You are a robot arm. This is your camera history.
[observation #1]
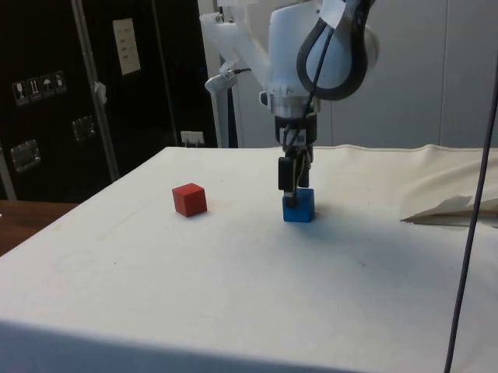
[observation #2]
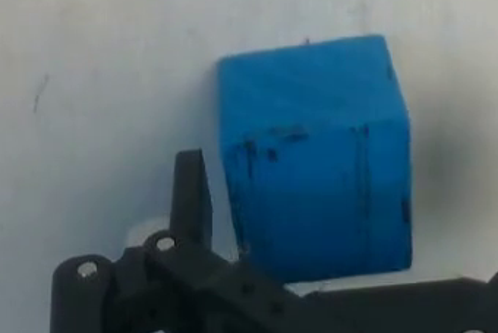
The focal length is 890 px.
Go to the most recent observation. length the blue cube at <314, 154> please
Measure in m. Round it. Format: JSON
{"result_m": 0.07}
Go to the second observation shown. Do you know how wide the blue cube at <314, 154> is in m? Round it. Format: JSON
{"result_m": 0.05}
